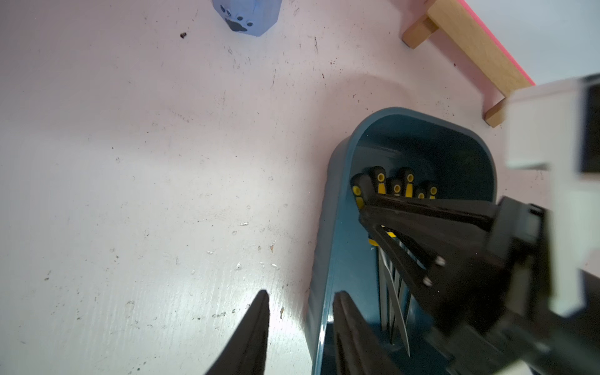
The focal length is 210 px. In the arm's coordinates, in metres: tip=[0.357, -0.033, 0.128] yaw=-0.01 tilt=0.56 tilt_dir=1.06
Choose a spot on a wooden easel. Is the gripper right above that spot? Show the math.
Wooden easel: pixel (470, 42)
Spot straight below the gripper: (266, 242)
Error right in the image ≈ 0.190 m
Error up in the image ≈ 0.182 m
Image right, in the arm's axes = (cos(yaw), sin(yaw)) = (cos(-0.01), sin(-0.01)) = (1.000, -0.010)
Image up, in the arm's axes = (-sin(yaw), cos(yaw)) = (0.010, 1.000)
Move = error right · image right + error up · image up = 0.190 · (1.000, -0.010) + 0.182 · (0.010, 1.000) = (0.192, 0.180) m
Goal = tip + move = (0.357, -0.033) + (0.192, 0.180) = (0.549, 0.147) m
Length of the move = √(0.192² + 0.180²) = 0.263 m
Lined up (within 0.02 m)? 0.263 ≥ 0.02, so no
